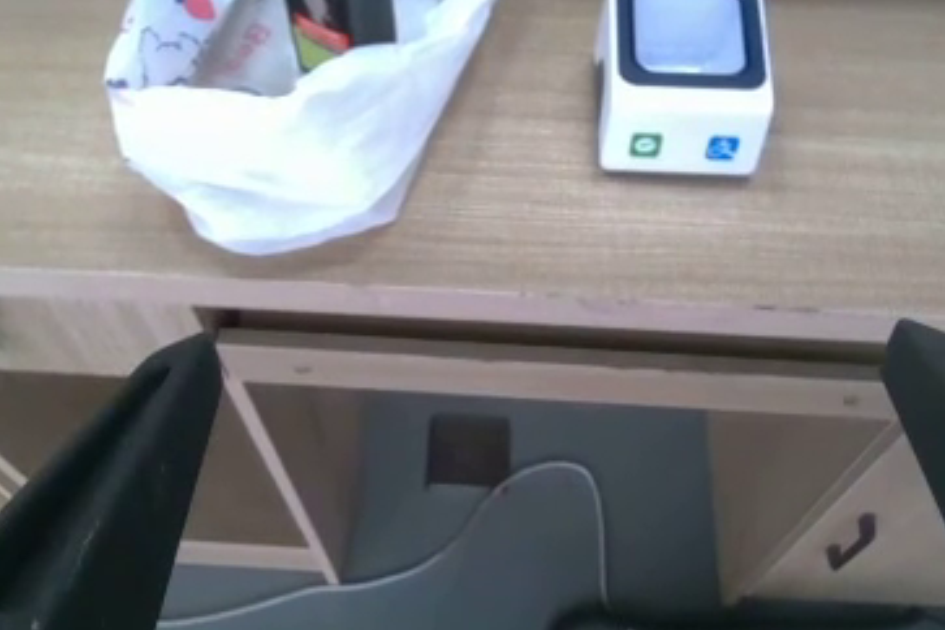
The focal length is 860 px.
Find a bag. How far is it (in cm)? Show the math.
Position in the image: (279, 147)
Edges: (108, 82), (454, 82)
Span in pixels = 454 - 108 = 346 px
Actual span ≈ 19.1 cm
Distance from the camera = focal length * actual span / span in pixels = 860 * 19.1 / 346 = 47.5 cm
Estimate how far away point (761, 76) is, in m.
0.487
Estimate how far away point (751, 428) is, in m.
1.014
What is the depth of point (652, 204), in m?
0.515
